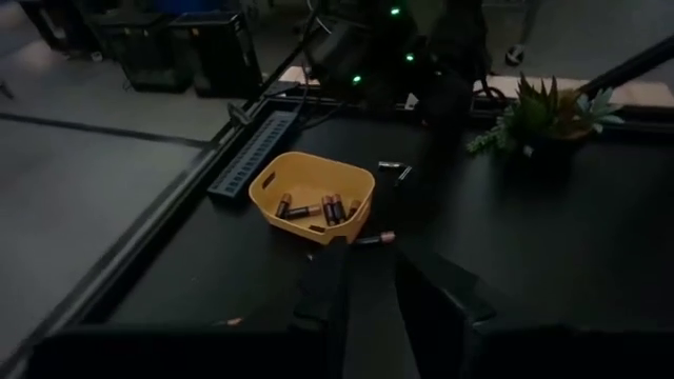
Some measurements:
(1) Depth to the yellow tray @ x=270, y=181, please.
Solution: I'd estimate 485 mm.
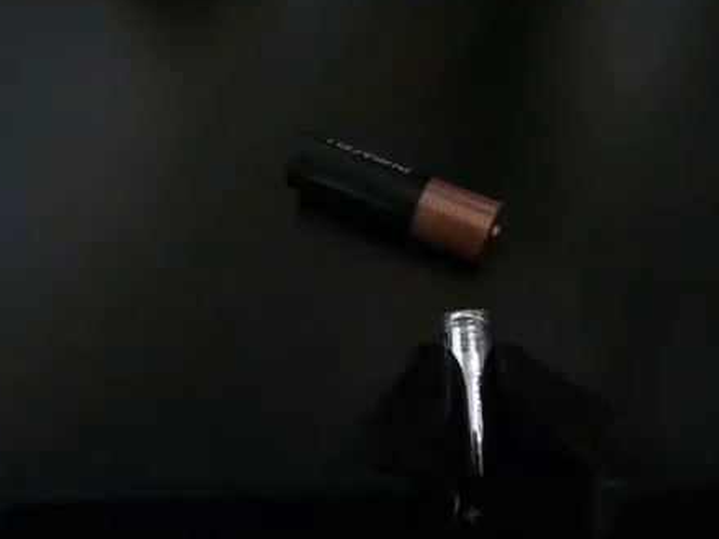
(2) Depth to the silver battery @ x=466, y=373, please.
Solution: I'd estimate 91 mm.
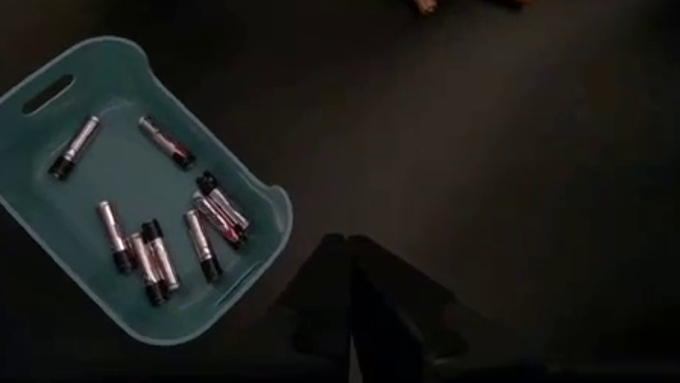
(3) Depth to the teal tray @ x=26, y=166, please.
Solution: I'd estimate 267 mm.
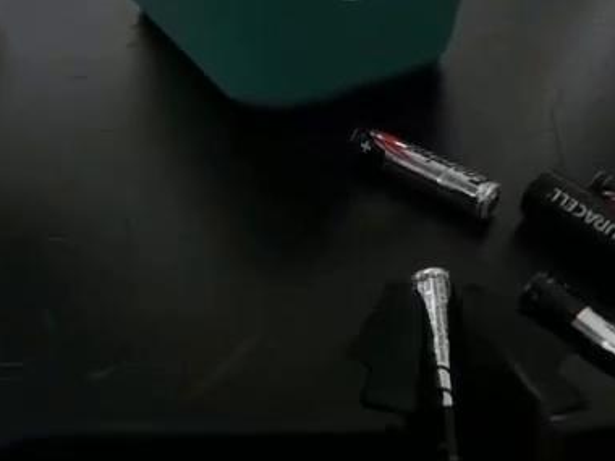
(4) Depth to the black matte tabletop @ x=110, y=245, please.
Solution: I'd estimate 121 mm.
